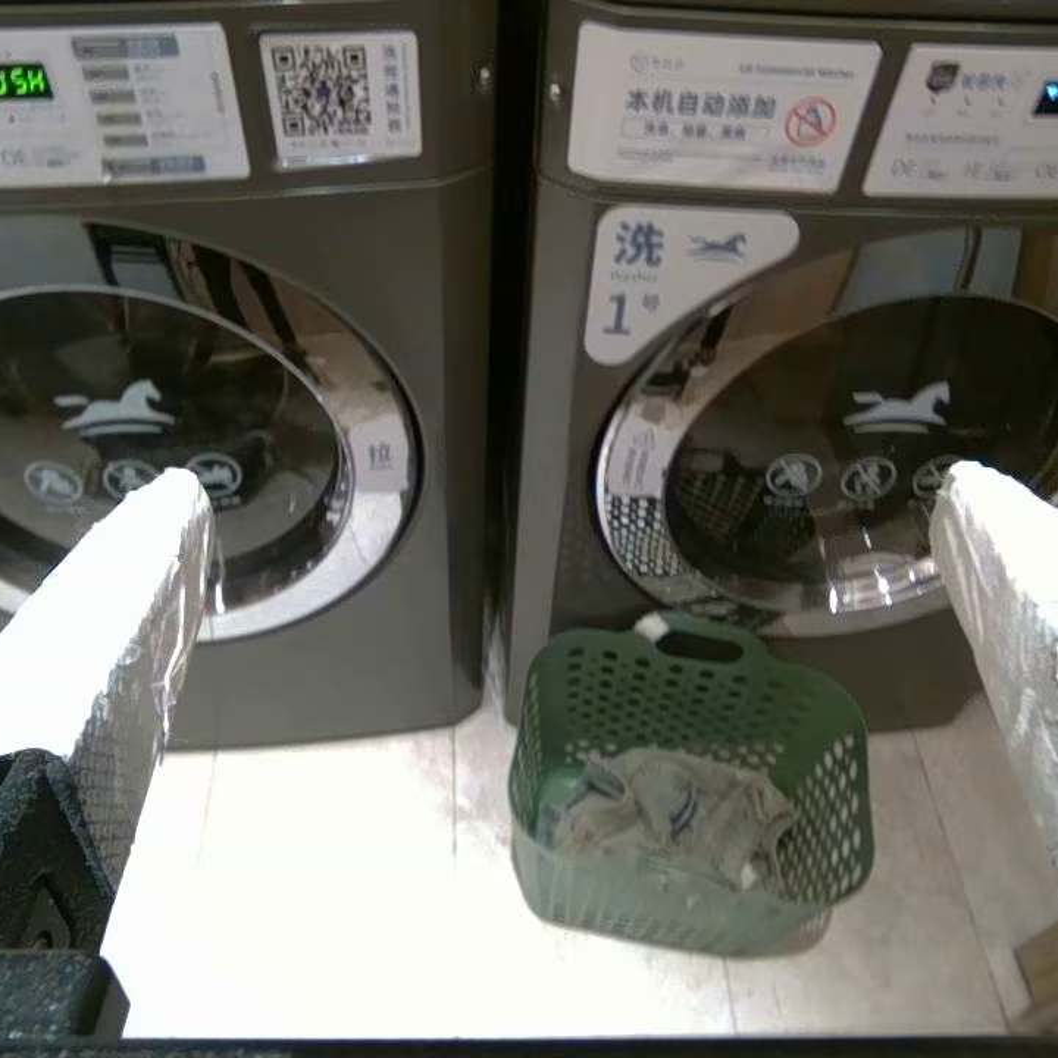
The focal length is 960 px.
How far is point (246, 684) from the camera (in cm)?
120.2
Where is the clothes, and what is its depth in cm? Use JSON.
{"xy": [660, 817], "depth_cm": 120.3}
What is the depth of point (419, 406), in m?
0.884
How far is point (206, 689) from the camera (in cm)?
120.3
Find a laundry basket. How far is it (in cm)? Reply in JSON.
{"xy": [691, 691], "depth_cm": 116.5}
